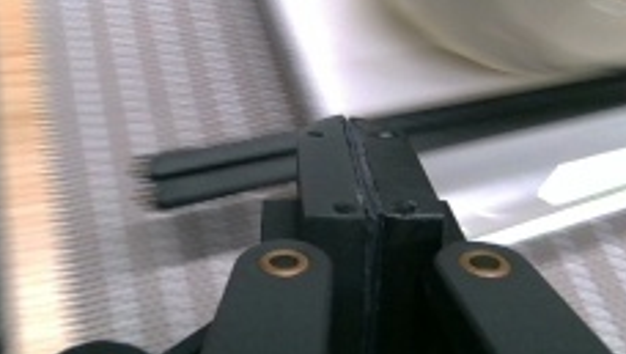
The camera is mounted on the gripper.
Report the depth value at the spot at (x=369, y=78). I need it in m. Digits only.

0.177

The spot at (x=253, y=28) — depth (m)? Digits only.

0.182

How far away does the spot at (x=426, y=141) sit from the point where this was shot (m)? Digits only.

0.148

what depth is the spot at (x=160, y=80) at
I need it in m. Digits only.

0.171

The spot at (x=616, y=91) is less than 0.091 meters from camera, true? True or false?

false

